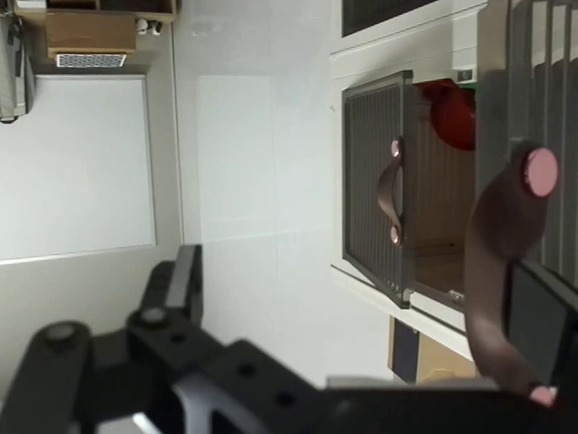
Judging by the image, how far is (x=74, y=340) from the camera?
101mm

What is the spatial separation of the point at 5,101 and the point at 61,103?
237 millimetres

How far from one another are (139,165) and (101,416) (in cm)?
248.0

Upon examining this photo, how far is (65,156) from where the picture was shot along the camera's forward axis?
7.430ft

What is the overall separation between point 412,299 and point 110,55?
2.08 m

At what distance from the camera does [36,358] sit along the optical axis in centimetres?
9.6

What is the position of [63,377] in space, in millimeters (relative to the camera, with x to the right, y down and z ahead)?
(-41, 29, 92)

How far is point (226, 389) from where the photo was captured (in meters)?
0.09

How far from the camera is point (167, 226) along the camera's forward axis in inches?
101.09

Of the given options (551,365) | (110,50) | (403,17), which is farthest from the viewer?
(110,50)

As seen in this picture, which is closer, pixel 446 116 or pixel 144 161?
pixel 446 116

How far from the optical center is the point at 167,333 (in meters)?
0.11

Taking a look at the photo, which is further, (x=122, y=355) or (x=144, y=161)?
(x=144, y=161)

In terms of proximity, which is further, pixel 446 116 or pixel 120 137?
pixel 120 137

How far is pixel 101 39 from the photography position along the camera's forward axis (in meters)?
2.14

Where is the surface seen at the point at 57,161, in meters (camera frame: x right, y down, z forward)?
(-1.046, -0.250, 2.251)

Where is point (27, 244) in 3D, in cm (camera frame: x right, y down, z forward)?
(-115.5, 12.4, 220.1)

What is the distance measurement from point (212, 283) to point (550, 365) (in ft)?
7.41

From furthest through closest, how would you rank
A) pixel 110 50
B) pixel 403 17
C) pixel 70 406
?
pixel 110 50 > pixel 403 17 > pixel 70 406

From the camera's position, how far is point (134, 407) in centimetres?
11.3

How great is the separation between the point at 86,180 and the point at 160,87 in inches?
23.25

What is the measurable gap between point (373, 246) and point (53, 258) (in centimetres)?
205.6

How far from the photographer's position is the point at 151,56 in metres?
2.46
